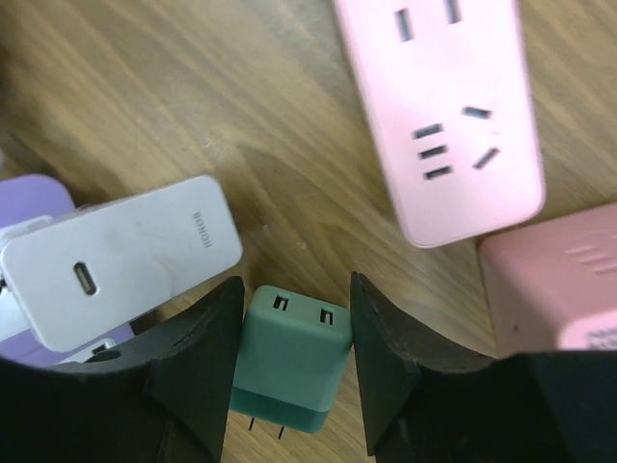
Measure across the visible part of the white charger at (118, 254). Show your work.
True size ≈ 3.1 cm
Edges: (102, 205), (138, 316)
Size in the image = √((138 − 102)² + (316 − 205)²) = 117 px
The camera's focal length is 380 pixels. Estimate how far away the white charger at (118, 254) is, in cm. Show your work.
Distance = focal length × true size ÷ size in the image = 380 × 3.1 ÷ 117 = 10.1 cm
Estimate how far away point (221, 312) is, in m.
0.110
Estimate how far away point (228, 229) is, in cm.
11.7
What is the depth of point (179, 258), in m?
0.110
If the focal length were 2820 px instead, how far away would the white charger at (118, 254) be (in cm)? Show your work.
Distance = focal length × true size ÷ size in the image = 2820 × 3.1 ÷ 117 = 74.7 cm
